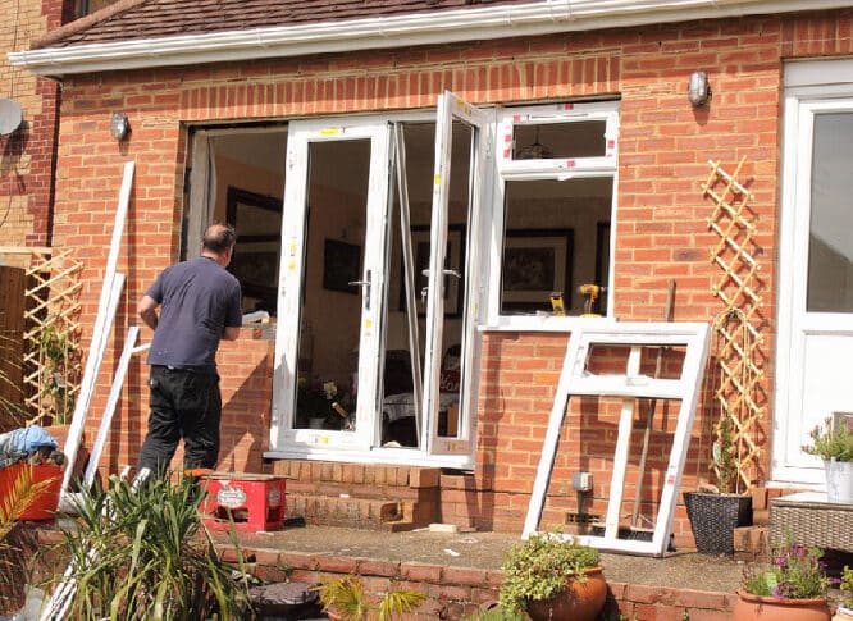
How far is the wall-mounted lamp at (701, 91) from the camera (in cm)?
786.7
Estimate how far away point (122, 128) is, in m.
9.805
